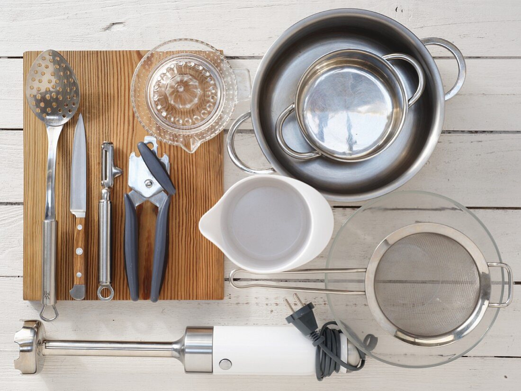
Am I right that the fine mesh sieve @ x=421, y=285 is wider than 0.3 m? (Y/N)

N

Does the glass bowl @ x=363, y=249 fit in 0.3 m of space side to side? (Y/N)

Y

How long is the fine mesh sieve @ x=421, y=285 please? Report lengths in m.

0.320

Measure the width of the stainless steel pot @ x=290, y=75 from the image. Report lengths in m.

0.222

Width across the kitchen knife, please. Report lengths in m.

0.018

